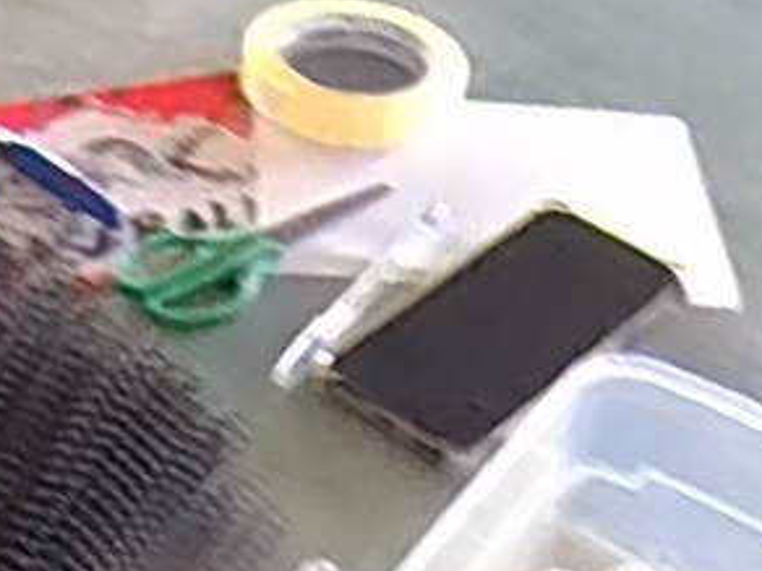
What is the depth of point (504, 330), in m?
0.71
